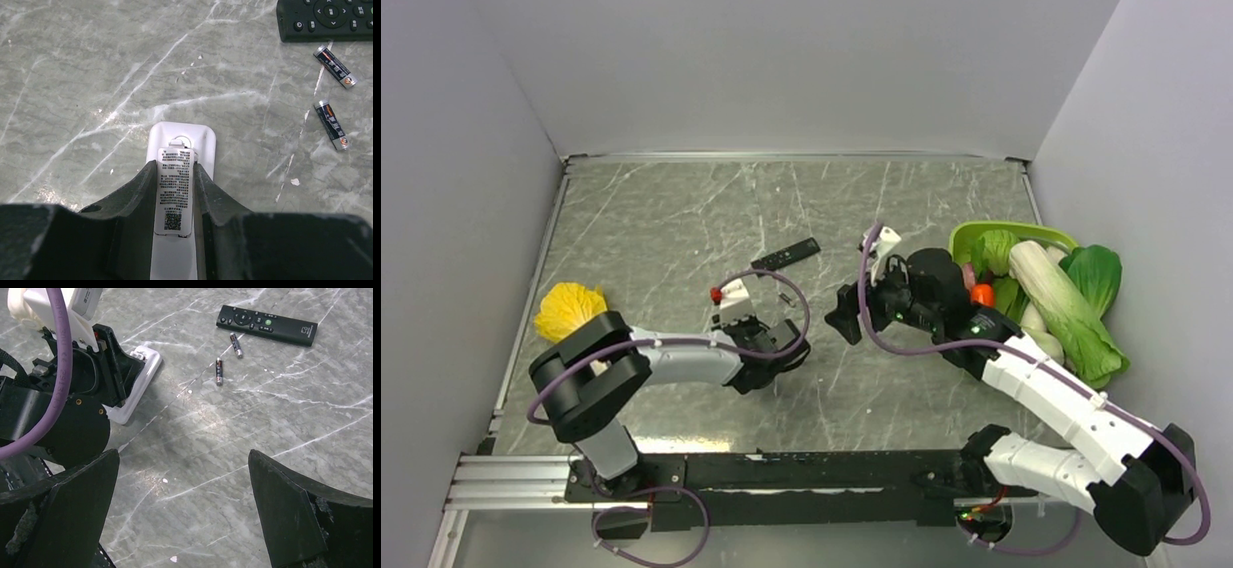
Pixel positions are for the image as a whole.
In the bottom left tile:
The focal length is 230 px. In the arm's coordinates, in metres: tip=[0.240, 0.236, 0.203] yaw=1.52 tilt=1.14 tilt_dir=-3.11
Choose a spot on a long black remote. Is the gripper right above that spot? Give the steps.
Long black remote: at (267, 325)
Going straight down, the gripper lands at: (212, 473)
Gap right in the picture: about 0.091 m
Gap up in the picture: about 0.224 m
Picture right, in the arm's axes = (cos(yaw), sin(yaw)) = (cos(1.52), sin(1.52)) = (0.051, 0.999)
Picture up, in the arm's axes = (-sin(yaw), cos(yaw)) = (-0.999, 0.051)
Move = gap right * picture right + gap up * picture up = 0.091 * (0.051, 0.999) + 0.224 * (-0.999, 0.051) = (-0.219, 0.102) m
New position = tip + move = (0.240, 0.236) + (-0.219, 0.102) = (0.021, 0.338) m
Distance to move = sqrt((-0.219)^2 + 0.102^2) = 0.242 m
Lined up (within 0.02 m)? 0.242 >= 0.02, so no
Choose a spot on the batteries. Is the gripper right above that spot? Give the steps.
Batteries: at (218, 370)
Going straight down, the gripper lands at: (212, 473)
Gap right in the picture: about 0.014 m
Gap up in the picture: about 0.156 m
Picture right, in the arm's axes = (cos(yaw), sin(yaw)) = (cos(1.52), sin(1.52)) = (0.051, 0.999)
Picture up, in the arm's axes = (-sin(yaw), cos(yaw)) = (-0.999, 0.051)
Move = gap right * picture right + gap up * picture up = 0.014 * (0.051, 0.999) + 0.156 * (-0.999, 0.051) = (-0.155, 0.022) m
New position = tip + move = (0.240, 0.236) + (-0.155, 0.022) = (0.085, 0.258) m
Distance to move = sqrt((-0.155)^2 + 0.022^2) = 0.157 m
Lined up (within 0.02 m)? 0.157 >= 0.02, so no
